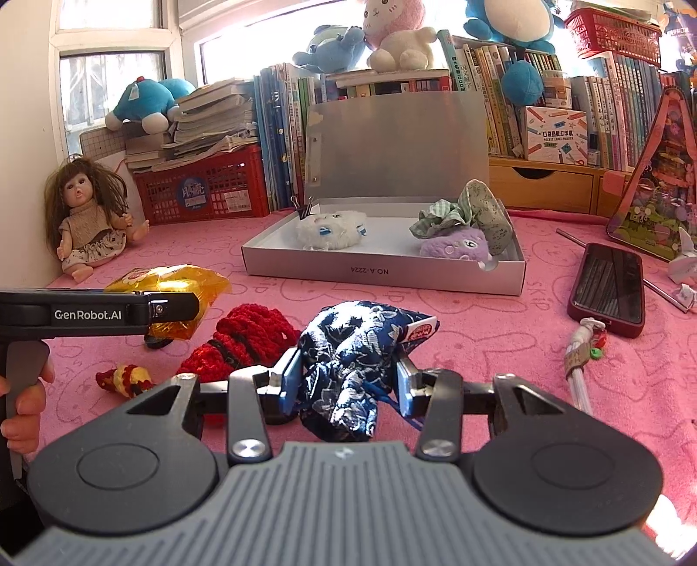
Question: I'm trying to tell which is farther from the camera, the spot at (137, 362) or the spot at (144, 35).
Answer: spot at (144, 35)

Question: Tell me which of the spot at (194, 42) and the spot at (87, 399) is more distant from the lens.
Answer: spot at (194, 42)

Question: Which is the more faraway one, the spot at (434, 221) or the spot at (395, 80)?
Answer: spot at (395, 80)

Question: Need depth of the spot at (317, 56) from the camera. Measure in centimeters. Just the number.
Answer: 53

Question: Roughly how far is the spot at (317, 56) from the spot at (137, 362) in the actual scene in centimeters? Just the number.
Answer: 60

